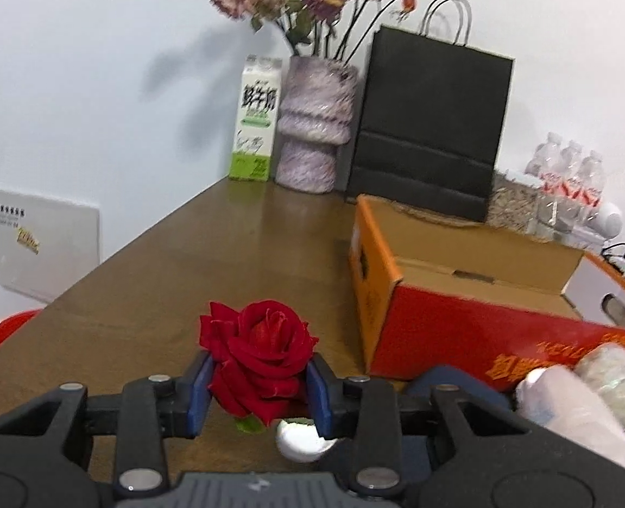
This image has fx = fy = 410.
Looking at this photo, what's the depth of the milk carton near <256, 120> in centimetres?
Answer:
71.7 cm
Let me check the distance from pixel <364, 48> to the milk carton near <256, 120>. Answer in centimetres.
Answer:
26.6 cm
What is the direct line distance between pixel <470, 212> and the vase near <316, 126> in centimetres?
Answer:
32.3 cm
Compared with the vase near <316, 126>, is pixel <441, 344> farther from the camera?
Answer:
No
